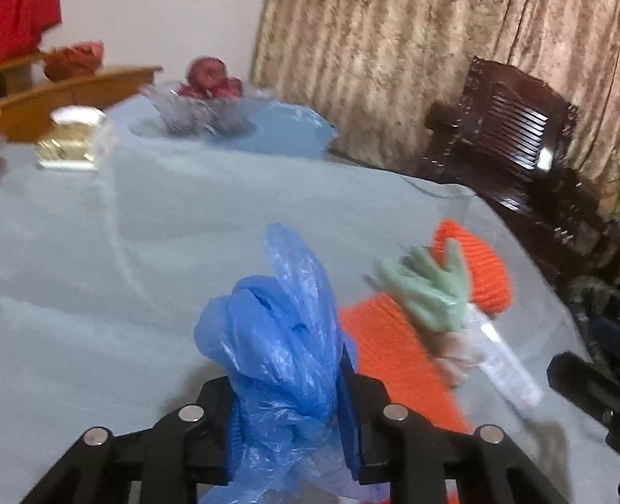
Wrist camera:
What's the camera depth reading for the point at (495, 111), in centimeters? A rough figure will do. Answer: About 146 centimeters.
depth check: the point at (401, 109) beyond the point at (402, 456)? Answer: Yes.
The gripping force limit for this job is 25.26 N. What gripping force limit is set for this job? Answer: 25.26 N
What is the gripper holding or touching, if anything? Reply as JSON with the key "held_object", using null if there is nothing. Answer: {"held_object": "crumpled blue plastic bag"}
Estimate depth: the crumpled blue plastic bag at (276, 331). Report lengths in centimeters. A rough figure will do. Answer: About 9 centimeters.
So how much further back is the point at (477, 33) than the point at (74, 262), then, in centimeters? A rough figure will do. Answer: About 118 centimeters.
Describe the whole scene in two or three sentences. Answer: A black gripper holds a crumpled blue plastic bag over a table with a grey-blue covering. Bright orange textured items, a pale green item and a whitish strip lie on the right side of the table, and a clear bowl of dark red round items and a gold box sit toward the back. Behind the table are a dark carved wooden chair and patterned beige curtains.
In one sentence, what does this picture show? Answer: A black robotic gripper grips a crumpled blue plastic bag above a cloth-covered table in a room with a dark wooden chair and curtains.
